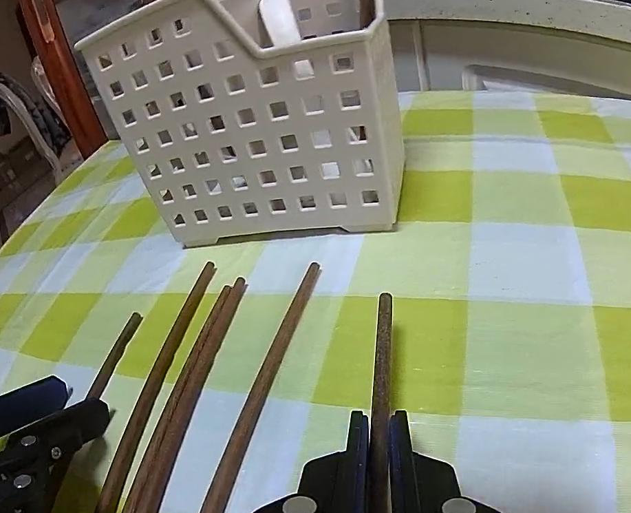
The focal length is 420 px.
Camera distance of the spot at pixel x=283, y=15, in mm? Answer in a sentence. -> The range from the camera to the spot at pixel x=283, y=15 is 208 mm.
Camera-wise, the spot at pixel x=435, y=329 or the spot at pixel x=440, y=156, which is closer? Answer in a sentence. -> For the spot at pixel x=435, y=329 versus the spot at pixel x=440, y=156, closer to the camera is the spot at pixel x=435, y=329.
The spot at pixel x=82, y=202 and the spot at pixel x=629, y=485: which is further from the camera? Answer in a sentence. -> When the spot at pixel x=82, y=202 and the spot at pixel x=629, y=485 are compared by camera distance, the farther is the spot at pixel x=82, y=202.
Can you tell how far the spot at pixel x=172, y=461 is from the camera, in mm? Answer in a sentence. -> The camera sees the spot at pixel x=172, y=461 at a depth of 151 mm.
I'm wondering how far the spot at pixel x=82, y=202 is from the spot at pixel x=629, y=485. Give it in mm. Answer in a sentence. -> Between the spot at pixel x=629, y=485 and the spot at pixel x=82, y=202, the distance is 506 mm.
Would you say the spot at pixel x=598, y=56 lies more than 200 mm from where the camera is? -> Yes
